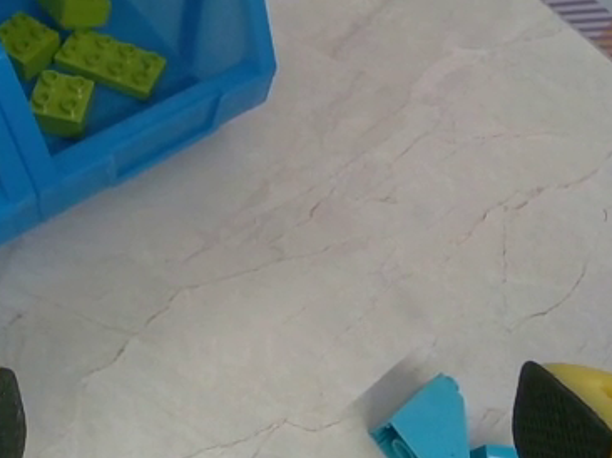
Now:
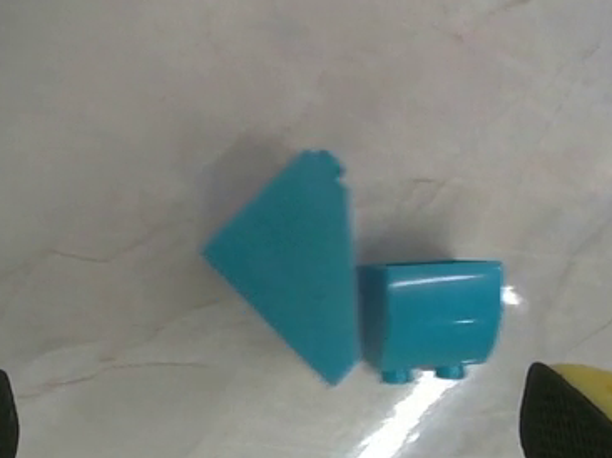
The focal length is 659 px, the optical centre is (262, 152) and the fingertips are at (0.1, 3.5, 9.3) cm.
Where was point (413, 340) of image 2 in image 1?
out of view
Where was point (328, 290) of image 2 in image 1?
[457, 452]
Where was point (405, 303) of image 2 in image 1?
out of view
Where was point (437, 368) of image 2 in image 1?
out of view
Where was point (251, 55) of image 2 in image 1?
[396, 325]
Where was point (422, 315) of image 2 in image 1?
out of view
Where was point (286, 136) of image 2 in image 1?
[416, 372]
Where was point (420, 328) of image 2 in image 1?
out of view
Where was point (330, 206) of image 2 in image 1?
[454, 405]
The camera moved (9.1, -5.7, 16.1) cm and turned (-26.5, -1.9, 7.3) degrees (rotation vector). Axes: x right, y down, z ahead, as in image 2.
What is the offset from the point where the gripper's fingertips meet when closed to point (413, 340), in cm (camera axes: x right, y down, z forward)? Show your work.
Same point in image 1: out of view, so can't triangulate
Depth by eye ≈ 17.1 cm
Right of the camera = (x - centre x) * depth / focal length = (413 - 262) * 17.1 / 659 = 3.9 cm
Down from the camera = (y - centre y) * depth / focal length = (340 - 152) * 17.1 / 659 = 4.9 cm
Offset = (right, down, depth) - fingertips = (3.9, 4.9, 17.1) - (0.1, 3.5, 9.3) = (3.8, 1.4, 7.8) cm
Between the fingers? no
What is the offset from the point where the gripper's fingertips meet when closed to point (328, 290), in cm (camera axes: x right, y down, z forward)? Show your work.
Same point in image 1: (457, 452)
Lens distortion: small
Without the rotation = (457, 452) rotated by (26.5, 1.9, -7.3) degrees = (479, 105)
Disparity in y = 105 - 290 = -185 px
Pixels from centre = 105 - 152 = -47 px
Depth = (focal length * move down - pixels from centre * move ahead) / disparity = (659 * (-5.7) - (-47) * 16.1) / (-185) = (-3756.3 - (-756.7)) / (-185) = -2999.6 / (-185) = 16.2 cm
Right of the camera = (x - centre x) * depth / focal length = (328 - 262) * 16.2 / 659 = 1.6 cm
Down from the camera = (y - centre y) * depth / focal length = (290 - 152) * 16.2 / 659 = 3.4 cm
Offset = (right, down, depth) - fingertips = (1.6, 3.4, 16.2) - (0.1, 3.5, 9.3) = (1.5, -0.1, 6.9) cm
Between the fingers? no
